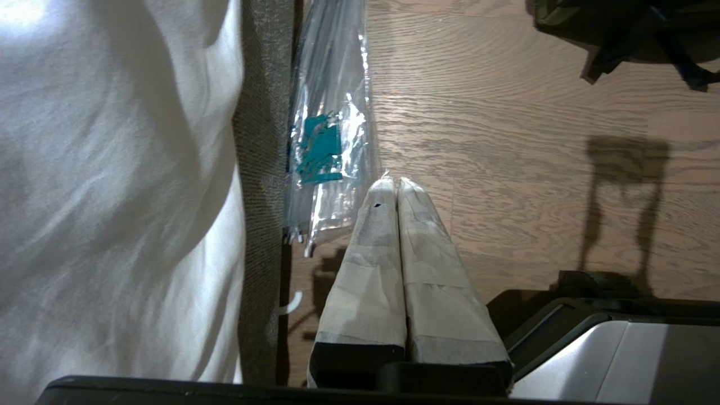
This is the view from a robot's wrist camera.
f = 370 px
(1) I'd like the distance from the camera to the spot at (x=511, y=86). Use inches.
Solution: 23.0 inches.
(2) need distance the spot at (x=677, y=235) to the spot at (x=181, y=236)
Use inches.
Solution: 28.7 inches.
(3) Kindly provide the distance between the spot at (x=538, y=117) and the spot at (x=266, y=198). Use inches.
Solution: 18.0 inches.
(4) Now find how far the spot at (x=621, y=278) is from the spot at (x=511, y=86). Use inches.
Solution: 14.3 inches.
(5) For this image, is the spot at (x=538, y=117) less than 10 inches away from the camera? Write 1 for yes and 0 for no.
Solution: 0
